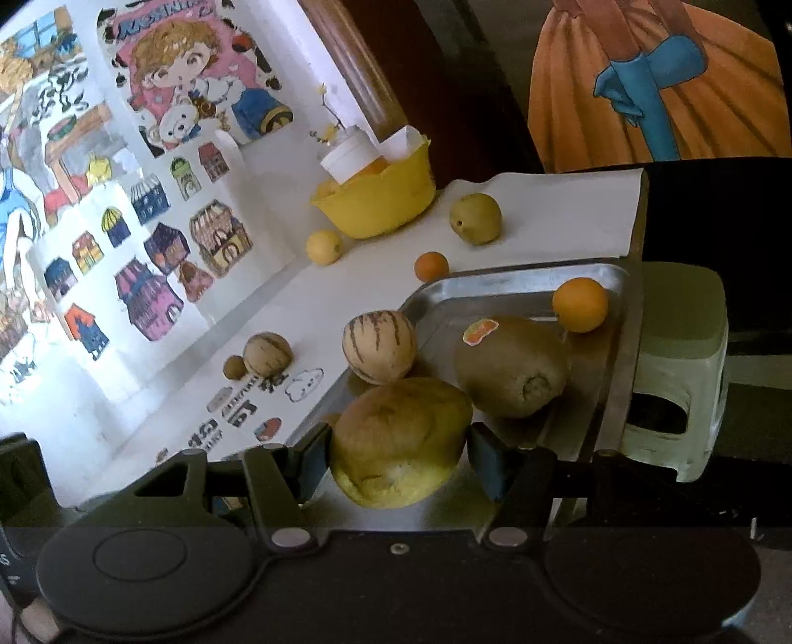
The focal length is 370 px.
Which direction word would guide someone correctly about where the small orange located at (580, 303) is relative to the yellow-green pear-like fruit located at (401, 441), right or left?
right
If I tell a helper to swap the small orange located at (580, 303) with the yellow-green pear-like fruit located at (401, 441), in which direction would they carry the small orange located at (580, 303) across the image, right or left?
left
Does the small orange located at (580, 303) fail to be nearer the camera than the yellow-green pear-like fruit located at (401, 441)?
yes
Does the small orange located at (580, 303) miss out on being the less distant of it and the yellow-green pear-like fruit located at (401, 441) from the lens?
yes
